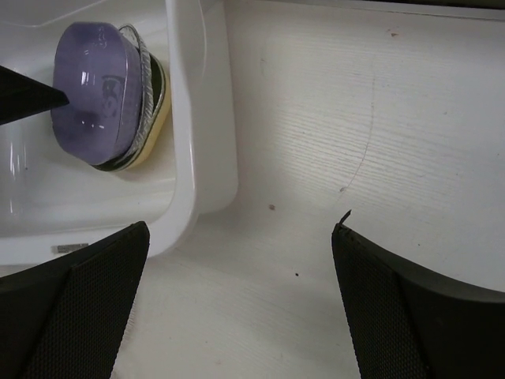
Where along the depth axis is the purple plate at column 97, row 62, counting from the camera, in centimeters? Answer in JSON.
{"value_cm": 30.5}

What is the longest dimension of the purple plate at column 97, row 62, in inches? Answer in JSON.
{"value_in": 5.5}

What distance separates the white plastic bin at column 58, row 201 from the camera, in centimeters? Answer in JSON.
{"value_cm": 42.7}

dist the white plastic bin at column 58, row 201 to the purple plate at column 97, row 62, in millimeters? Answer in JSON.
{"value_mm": 220}

